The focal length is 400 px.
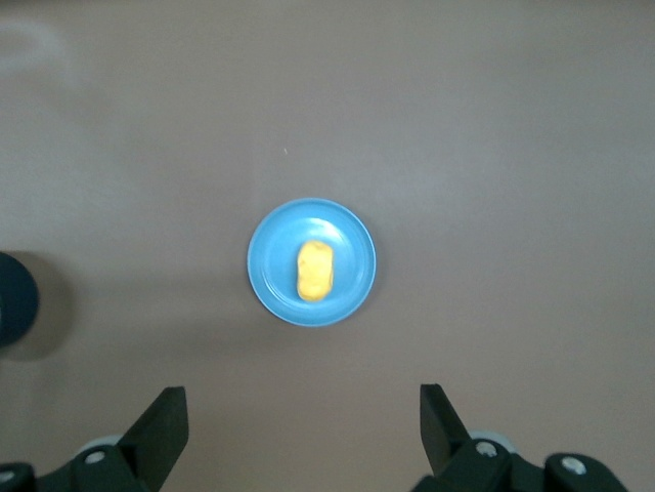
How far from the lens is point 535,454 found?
655 millimetres

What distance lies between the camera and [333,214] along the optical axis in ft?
2.010

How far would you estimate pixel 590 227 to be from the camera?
629 millimetres

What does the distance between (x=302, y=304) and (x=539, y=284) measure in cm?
38.3

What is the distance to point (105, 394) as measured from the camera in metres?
0.643

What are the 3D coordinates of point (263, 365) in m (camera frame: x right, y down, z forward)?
(-0.108, 0.191, 0.641)

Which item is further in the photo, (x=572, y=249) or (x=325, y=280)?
(x=572, y=249)

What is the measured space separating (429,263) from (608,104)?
375mm

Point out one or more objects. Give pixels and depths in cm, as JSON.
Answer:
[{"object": "plate", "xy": [271, 269], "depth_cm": 62.4}, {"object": "potato", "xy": [314, 272], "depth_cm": 58.1}]

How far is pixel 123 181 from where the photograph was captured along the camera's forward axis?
0.620 metres

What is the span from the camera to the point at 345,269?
624mm

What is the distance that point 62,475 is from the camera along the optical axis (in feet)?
0.331

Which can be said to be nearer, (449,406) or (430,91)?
(449,406)

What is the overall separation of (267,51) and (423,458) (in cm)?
70.0

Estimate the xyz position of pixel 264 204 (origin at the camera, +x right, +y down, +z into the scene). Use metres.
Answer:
(-0.103, -0.068, 0.624)

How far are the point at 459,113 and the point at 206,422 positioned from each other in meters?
0.642

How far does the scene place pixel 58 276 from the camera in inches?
24.79

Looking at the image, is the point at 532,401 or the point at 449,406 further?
the point at 532,401
